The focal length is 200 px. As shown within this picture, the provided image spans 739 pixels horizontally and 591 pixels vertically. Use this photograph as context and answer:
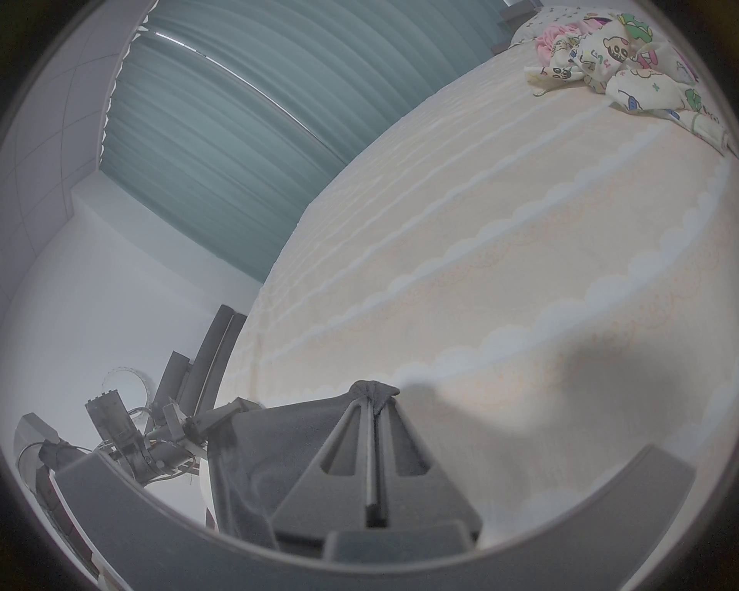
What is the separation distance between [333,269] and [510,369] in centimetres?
24.9

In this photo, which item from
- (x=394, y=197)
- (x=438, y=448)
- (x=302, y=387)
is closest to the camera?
(x=438, y=448)

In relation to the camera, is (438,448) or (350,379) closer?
(438,448)

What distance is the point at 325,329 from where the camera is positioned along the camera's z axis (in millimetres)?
213

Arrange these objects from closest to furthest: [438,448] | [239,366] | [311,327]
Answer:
[438,448]
[311,327]
[239,366]

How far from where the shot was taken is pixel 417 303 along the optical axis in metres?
0.141

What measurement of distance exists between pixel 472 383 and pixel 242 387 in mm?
411

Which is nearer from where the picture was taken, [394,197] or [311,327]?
[311,327]

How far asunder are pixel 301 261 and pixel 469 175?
0.385 meters

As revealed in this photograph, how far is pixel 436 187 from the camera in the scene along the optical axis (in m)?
0.204

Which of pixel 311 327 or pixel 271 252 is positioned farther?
pixel 271 252

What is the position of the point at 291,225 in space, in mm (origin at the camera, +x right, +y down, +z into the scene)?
(-712, -648, 1715)

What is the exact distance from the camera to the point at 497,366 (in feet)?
0.271

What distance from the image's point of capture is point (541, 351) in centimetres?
7.1

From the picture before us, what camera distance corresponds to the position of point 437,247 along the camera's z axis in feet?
0.508

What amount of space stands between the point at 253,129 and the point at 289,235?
975 mm

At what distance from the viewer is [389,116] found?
103.0 centimetres

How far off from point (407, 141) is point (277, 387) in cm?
57.6

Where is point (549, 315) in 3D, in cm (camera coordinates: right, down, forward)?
(8.6, 0.9, 7.5)

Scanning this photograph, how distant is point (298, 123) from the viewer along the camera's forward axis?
1.050 m

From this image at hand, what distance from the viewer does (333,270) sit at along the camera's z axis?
0.922 feet

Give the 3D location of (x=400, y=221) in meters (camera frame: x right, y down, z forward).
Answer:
(0.036, -0.085, 0.219)

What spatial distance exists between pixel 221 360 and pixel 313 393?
197.8 centimetres
